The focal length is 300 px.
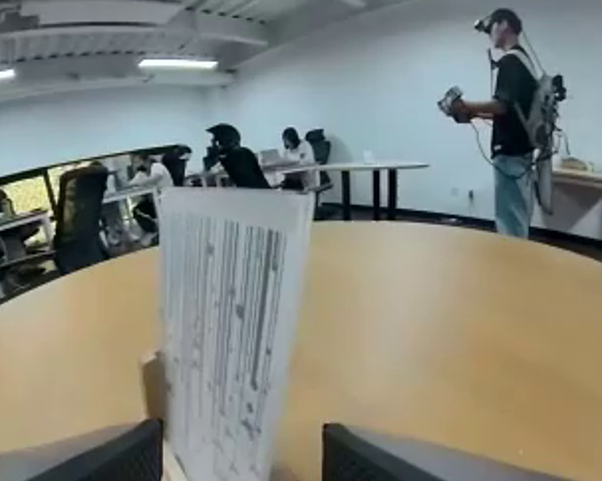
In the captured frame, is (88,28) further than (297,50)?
No

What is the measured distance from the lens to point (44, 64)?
312.2 cm

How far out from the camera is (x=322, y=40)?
382.5 centimetres

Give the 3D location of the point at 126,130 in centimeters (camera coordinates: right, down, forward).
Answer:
(-283.0, -194.1, 440.8)

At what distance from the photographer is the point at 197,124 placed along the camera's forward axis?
521.2 centimetres

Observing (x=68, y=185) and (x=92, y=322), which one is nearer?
(x=92, y=322)

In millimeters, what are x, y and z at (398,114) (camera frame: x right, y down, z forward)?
(1192, -1519, 3573)

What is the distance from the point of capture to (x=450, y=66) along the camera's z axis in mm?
3060

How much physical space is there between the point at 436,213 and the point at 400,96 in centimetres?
144.3

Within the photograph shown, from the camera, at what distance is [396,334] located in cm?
26.5

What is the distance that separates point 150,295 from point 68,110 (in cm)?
525.4

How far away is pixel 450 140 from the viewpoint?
130.29 inches

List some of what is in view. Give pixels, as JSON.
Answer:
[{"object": "table", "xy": [563, 360]}]

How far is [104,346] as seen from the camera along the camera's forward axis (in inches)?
9.51

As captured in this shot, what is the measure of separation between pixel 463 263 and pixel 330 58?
13.818 ft

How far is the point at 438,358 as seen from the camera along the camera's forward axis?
0.227 meters

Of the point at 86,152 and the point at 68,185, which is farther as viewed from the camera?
the point at 86,152

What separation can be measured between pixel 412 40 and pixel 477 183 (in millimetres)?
1760
